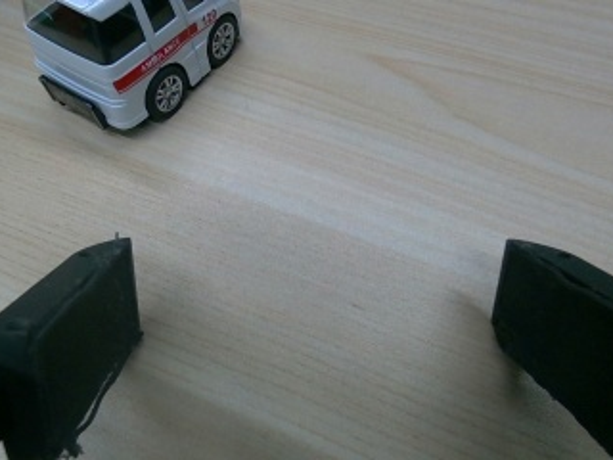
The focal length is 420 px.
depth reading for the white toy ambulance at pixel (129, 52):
106 mm
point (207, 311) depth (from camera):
100 mm
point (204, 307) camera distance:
101 mm
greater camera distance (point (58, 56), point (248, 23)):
point (248, 23)
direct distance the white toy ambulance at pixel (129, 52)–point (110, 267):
65 mm
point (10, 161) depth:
118 mm
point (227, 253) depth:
108 mm
